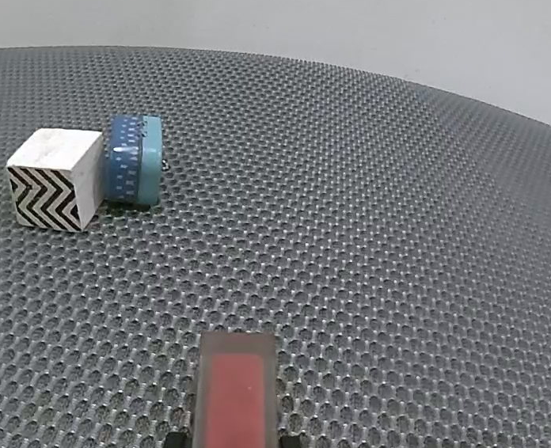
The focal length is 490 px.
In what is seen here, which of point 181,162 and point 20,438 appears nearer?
point 20,438

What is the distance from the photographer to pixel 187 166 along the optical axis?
251 millimetres

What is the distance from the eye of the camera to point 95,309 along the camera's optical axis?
17.2 cm

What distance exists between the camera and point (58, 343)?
0.156 meters

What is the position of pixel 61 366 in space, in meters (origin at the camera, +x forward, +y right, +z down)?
(0.151, -0.076, 0.049)

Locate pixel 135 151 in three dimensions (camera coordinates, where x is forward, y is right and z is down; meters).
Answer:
(0.209, -0.063, -0.035)

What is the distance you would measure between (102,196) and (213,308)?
0.275ft

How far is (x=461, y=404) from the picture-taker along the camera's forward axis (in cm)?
15.9

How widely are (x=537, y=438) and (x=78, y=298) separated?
191 millimetres

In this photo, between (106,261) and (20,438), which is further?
(106,261)

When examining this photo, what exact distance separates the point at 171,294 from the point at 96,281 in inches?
1.25

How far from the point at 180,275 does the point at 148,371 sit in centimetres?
4.8

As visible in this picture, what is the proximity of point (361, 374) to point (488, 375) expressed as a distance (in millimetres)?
56

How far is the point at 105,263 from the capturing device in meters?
0.189

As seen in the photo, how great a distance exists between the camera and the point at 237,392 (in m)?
0.120

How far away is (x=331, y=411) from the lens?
0.500ft

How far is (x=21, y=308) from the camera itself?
6.52 inches

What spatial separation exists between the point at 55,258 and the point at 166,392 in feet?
0.270

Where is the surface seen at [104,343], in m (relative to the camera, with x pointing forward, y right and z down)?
(0.160, -0.062, 0.043)

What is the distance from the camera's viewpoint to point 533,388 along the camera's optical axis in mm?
171
